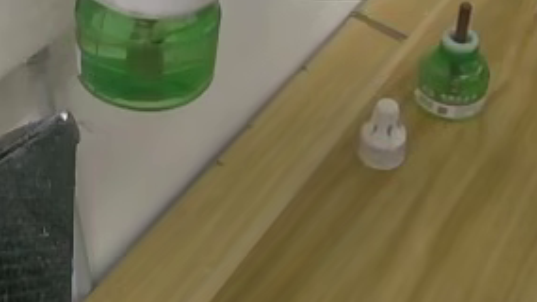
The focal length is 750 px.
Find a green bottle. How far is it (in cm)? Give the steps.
Pixel: (455, 74)
Edge pixels: (423, 62), (487, 62)
Apparent size = 487 - 423 = 64 px
Real size ≈ 4.3 cm
Depth = focal length * real size / apparent size = 750 * 4.3 / 64 = 50.4 cm
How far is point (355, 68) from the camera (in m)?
0.53
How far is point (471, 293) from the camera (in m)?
0.41
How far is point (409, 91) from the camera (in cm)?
51.5
